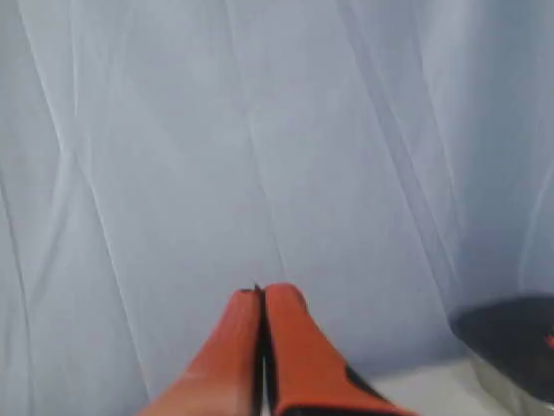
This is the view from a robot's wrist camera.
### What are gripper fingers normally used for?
They are used to grasp and hold objects so they can be picked up and moved.

### How far does the camera sit from the white curtain located at (244, 123)? Roughly is fine. Write numbers in words.
Sixty-eight centimetres.

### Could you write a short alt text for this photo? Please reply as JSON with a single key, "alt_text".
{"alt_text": "A blurry view from a robot's gripper, with orange fingers at the bottom, pale hanging fabric behind and a dark object at the right edge."}

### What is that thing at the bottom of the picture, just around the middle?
It's the gripper, with two orange fingers separated by a dark gap.

### the depth at the spot at (189, 293)? Roughly is fine. Write numbers in words.
Seventy-two centimetres.

